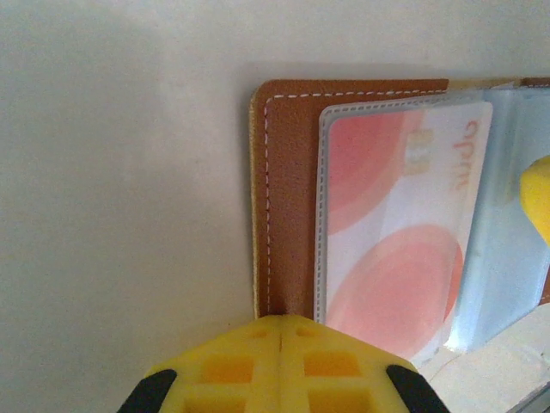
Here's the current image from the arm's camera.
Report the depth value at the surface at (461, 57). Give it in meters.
0.097 m
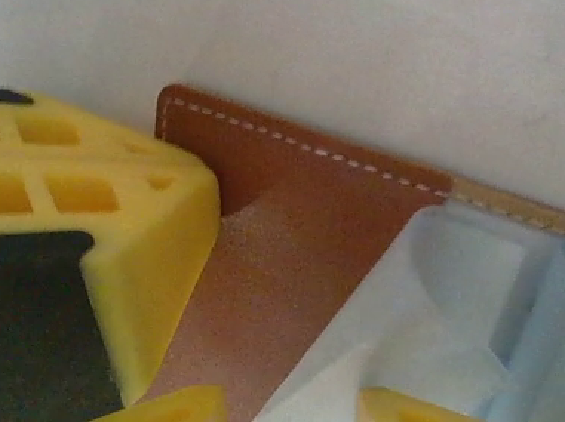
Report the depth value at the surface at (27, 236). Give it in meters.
0.076 m
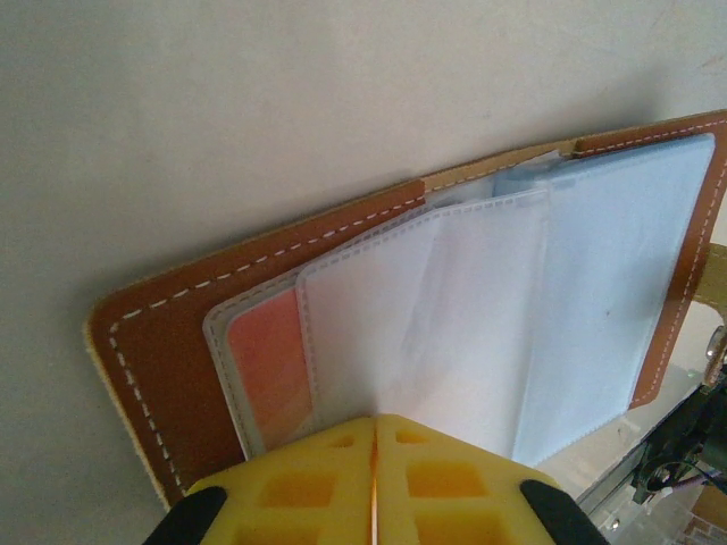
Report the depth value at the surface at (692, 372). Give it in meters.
0.311 m
